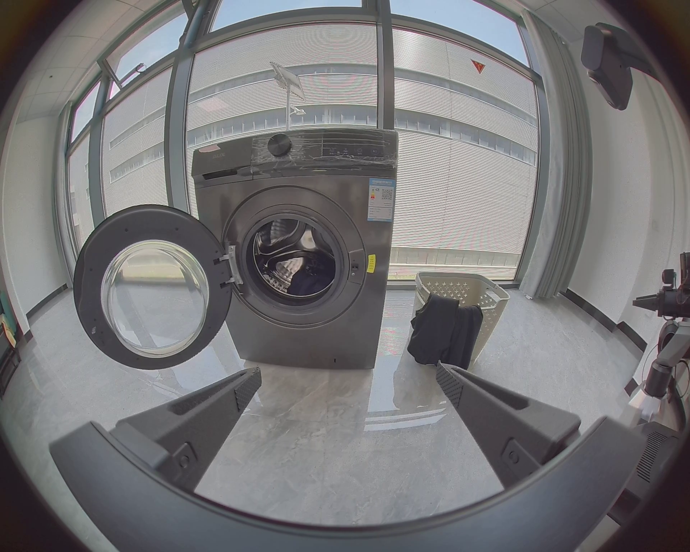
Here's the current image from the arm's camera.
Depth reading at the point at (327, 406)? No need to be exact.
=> 58 centimeters or so.
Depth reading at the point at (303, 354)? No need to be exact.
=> 69 centimeters or so.
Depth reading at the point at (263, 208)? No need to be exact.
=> 48 centimeters or so.
